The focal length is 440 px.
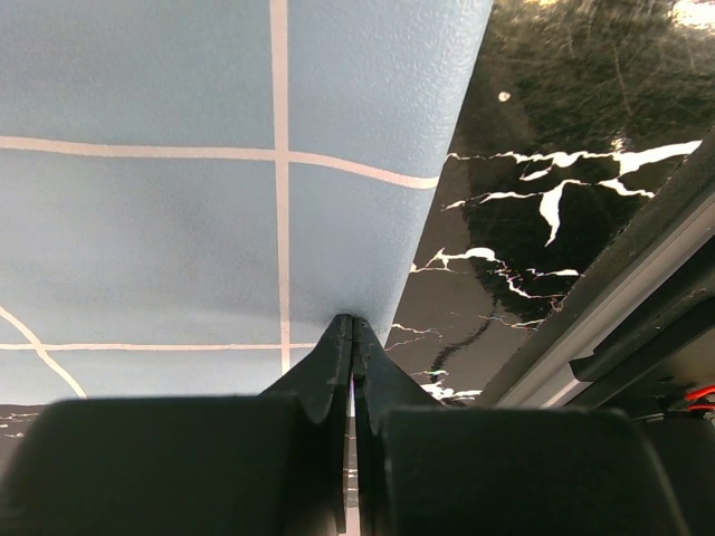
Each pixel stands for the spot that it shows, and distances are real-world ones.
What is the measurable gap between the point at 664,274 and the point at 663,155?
73 millimetres

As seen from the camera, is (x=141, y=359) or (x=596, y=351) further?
(x=596, y=351)

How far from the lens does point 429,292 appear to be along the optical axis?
141 millimetres

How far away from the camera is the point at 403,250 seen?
120 millimetres

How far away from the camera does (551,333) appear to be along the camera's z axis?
0.672 feet

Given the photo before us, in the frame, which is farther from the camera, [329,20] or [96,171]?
[96,171]

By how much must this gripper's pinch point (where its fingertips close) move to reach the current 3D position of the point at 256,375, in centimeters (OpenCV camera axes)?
(-3.9, 2.2, 2.4)

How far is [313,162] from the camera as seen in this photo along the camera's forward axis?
0.320 feet

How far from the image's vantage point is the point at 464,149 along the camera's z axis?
98 mm

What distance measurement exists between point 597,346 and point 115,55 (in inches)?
8.01

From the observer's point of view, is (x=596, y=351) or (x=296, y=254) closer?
(x=296, y=254)

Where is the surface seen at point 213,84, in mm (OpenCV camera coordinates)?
(-28, -36, 84)

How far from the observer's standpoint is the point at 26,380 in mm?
168

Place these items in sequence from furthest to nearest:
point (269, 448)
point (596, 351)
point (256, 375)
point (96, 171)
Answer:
point (596, 351) → point (256, 375) → point (96, 171) → point (269, 448)

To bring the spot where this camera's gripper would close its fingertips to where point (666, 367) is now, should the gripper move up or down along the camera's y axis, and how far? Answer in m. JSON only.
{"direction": "down", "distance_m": 0.023}

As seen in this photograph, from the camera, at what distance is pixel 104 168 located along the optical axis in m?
0.10

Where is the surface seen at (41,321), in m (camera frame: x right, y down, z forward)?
(-0.103, 0.016, 0.140)

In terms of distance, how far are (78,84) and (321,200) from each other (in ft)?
0.18

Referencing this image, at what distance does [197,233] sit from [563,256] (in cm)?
10.6

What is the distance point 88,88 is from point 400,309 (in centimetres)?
10.4

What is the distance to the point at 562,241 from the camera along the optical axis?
4.96 inches

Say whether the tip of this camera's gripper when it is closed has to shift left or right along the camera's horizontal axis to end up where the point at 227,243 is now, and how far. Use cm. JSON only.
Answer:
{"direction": "left", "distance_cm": 3.3}

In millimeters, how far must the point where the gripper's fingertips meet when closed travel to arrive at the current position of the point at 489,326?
52

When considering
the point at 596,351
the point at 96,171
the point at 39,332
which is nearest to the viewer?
the point at 96,171

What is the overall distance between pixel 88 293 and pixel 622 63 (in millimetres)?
149

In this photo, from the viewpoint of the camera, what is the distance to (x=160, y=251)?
11.9 centimetres

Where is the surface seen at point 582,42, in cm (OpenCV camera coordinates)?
(4.2, -4.3, 8.1)
